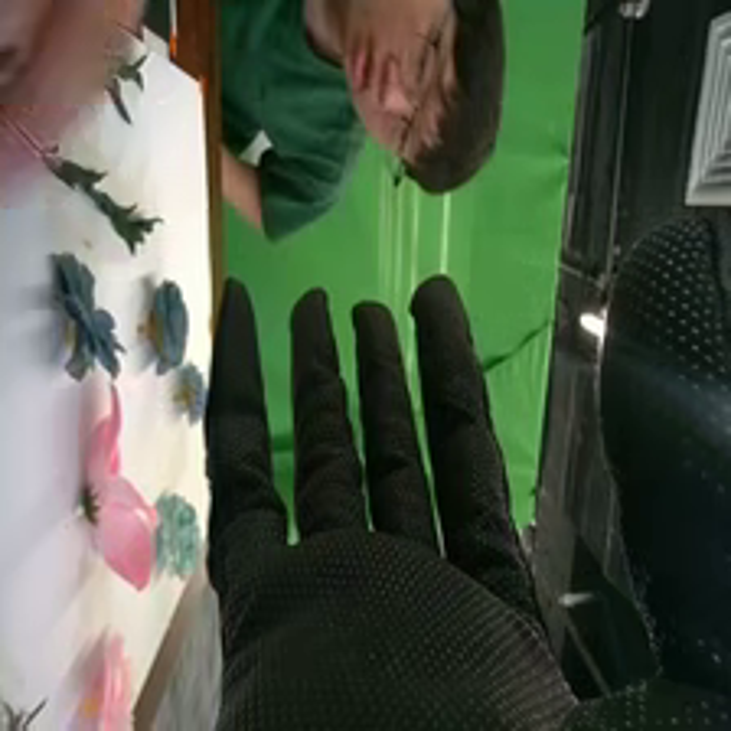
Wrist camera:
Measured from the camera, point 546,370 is 5 feet away.
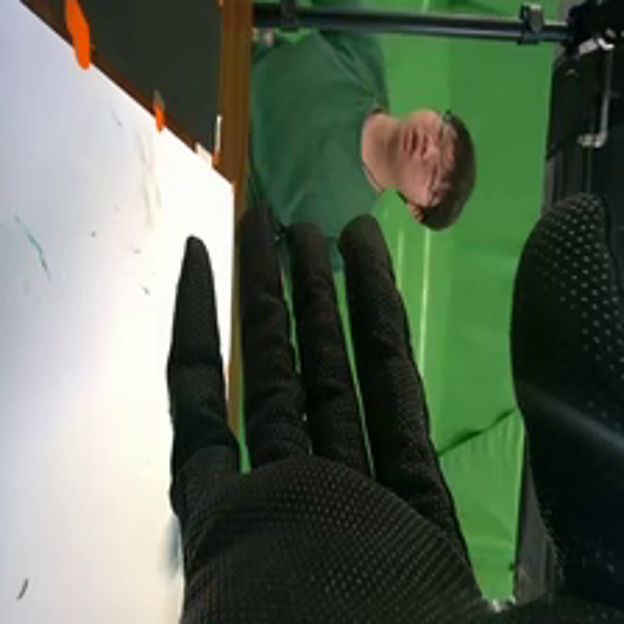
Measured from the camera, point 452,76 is 5 feet away.
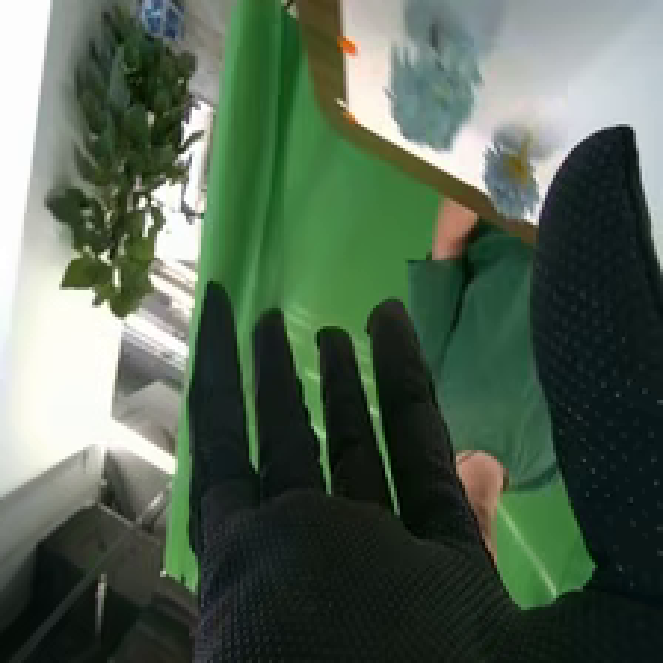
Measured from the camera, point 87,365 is 10 feet away.
